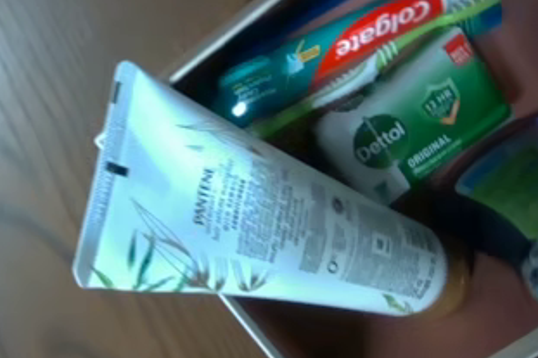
Can you estimate how long the green soap pack at (429, 109) is? Give it in cm. 8.3 centimetres.
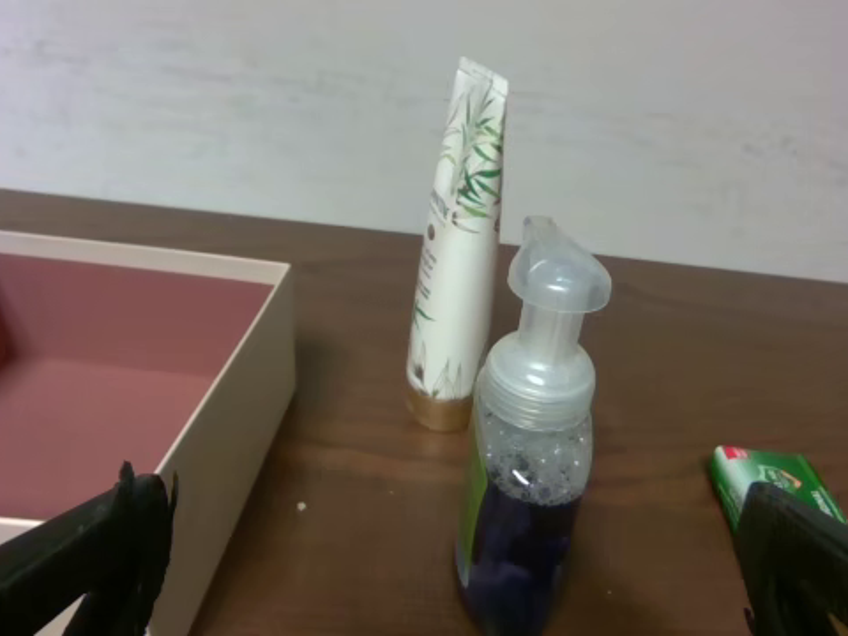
Can you estimate how long the white Pantene tube at (463, 219) is? Give it in cm. 20.8 centimetres.
